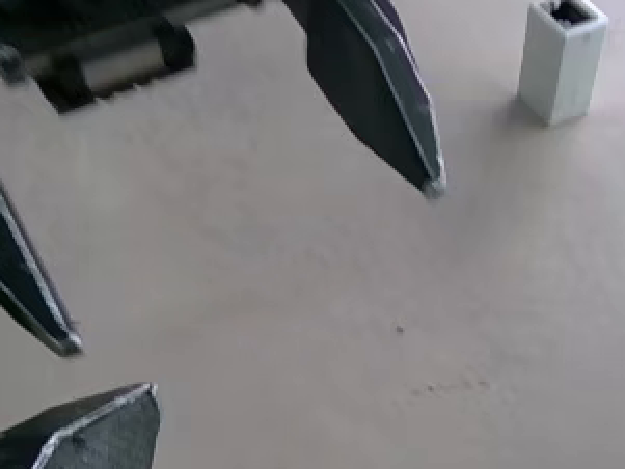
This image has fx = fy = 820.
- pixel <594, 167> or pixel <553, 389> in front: pixel <553, 389>
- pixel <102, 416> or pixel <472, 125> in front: pixel <102, 416>
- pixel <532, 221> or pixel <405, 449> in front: pixel <405, 449>
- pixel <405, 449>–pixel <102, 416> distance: 12 cm
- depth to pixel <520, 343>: 21 cm
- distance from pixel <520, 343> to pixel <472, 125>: 8 cm
